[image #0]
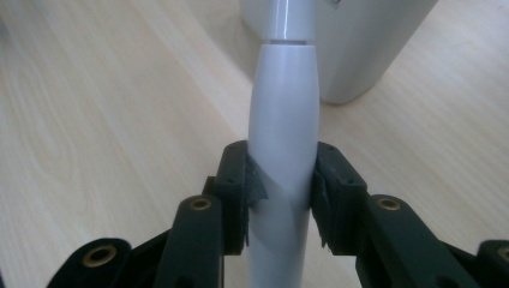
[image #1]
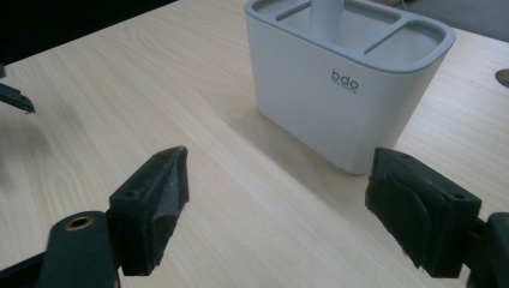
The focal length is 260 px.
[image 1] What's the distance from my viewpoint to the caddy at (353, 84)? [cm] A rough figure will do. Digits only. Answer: 16
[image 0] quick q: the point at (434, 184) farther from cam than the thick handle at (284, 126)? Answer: yep
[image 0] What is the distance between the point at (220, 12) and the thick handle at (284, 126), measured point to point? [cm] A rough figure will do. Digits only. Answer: 22
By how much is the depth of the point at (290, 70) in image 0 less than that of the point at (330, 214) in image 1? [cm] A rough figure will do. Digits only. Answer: 13
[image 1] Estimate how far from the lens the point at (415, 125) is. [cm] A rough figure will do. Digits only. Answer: 27
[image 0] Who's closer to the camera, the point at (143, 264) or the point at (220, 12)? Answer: point at (143, 264)
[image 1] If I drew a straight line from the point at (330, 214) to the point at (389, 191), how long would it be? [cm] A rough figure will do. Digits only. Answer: 14
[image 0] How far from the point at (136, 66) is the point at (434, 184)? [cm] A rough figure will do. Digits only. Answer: 27
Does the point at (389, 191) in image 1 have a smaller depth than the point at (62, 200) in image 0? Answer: yep
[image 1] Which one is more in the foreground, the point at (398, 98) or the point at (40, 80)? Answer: point at (398, 98)
